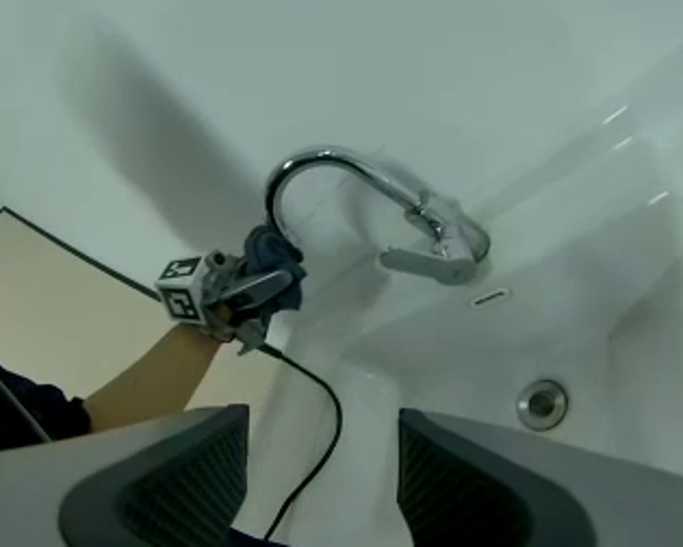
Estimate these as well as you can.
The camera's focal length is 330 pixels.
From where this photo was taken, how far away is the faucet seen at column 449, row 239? approximately 14.1 inches
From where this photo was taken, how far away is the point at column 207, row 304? approximately 15.8 inches
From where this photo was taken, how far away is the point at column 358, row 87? approximately 13.2 inches
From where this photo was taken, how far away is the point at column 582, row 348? approximately 13.8 inches
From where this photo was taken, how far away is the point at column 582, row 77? approximately 10.0 inches
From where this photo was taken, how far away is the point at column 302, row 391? approximately 24.1 inches
